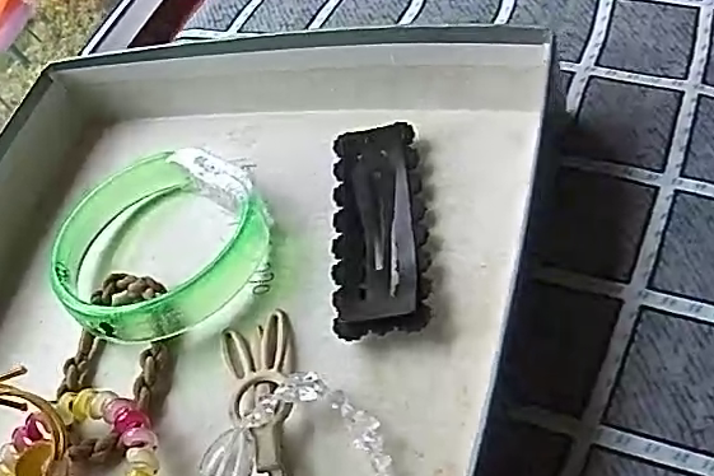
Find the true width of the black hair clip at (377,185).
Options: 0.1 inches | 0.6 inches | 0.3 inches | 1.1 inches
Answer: 1.1 inches
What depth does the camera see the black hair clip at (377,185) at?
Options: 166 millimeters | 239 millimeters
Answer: 239 millimeters
